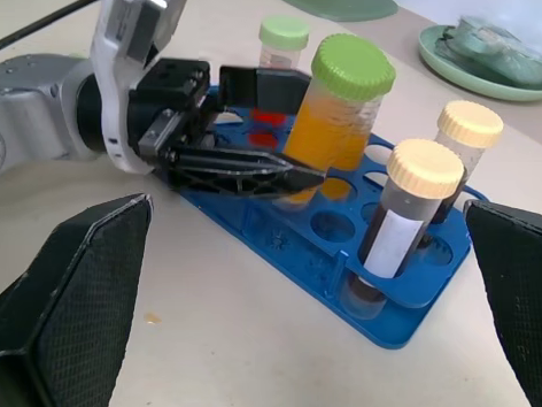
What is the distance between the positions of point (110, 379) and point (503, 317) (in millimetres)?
72

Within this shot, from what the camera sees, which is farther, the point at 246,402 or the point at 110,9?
the point at 246,402

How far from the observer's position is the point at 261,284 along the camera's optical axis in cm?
29.1

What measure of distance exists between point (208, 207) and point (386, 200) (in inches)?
5.60

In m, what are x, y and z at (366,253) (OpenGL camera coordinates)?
(0.052, -0.027, -0.248)

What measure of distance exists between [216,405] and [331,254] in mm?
100

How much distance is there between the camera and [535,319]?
0.250 ft

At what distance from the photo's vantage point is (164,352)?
245mm

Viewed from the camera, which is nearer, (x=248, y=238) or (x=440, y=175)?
(x=440, y=175)

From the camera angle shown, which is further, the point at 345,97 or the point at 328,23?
the point at 328,23

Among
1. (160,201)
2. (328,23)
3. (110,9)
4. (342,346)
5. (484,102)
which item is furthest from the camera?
(328,23)

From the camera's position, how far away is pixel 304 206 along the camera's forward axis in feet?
0.92

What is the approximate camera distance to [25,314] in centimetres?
5.7

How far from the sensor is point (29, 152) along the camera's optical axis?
25.5cm

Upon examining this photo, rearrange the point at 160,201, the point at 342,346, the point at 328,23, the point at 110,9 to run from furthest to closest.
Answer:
the point at 328,23 → the point at 160,201 → the point at 342,346 → the point at 110,9

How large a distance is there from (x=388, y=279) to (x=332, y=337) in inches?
2.01

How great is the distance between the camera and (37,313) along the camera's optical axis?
0.189 ft

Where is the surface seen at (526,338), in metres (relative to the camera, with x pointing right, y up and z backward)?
(0.044, -0.023, -0.079)

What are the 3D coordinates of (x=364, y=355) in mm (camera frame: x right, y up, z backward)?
(55, -88, -266)

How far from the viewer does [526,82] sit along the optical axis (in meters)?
0.54

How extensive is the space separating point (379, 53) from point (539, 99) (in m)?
0.39

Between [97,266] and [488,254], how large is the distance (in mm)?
74

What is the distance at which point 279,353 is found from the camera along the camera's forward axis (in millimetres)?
257
